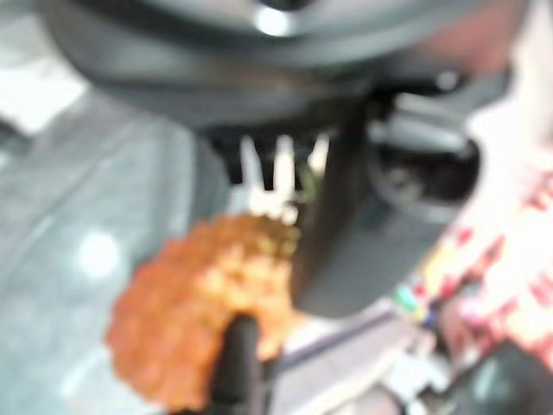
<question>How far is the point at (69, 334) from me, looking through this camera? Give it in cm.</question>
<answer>The point at (69, 334) appears at a camera distance of 33.8cm.</answer>
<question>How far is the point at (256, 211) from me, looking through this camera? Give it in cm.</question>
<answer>The point at (256, 211) appears at a camera distance of 16.1cm.</answer>
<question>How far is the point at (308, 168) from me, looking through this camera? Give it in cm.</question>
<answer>The point at (308, 168) appears at a camera distance of 11.8cm.</answer>
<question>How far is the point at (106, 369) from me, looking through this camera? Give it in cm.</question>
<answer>The point at (106, 369) appears at a camera distance of 40.6cm.</answer>
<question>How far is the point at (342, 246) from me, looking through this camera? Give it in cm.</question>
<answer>The point at (342, 246) appears at a camera distance of 7.1cm.</answer>
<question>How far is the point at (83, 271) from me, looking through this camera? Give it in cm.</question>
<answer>The point at (83, 271) appears at a camera distance of 31.0cm.</answer>
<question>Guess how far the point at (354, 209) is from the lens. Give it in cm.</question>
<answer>As far as I can tell, the point at (354, 209) is 6.1cm from the camera.</answer>
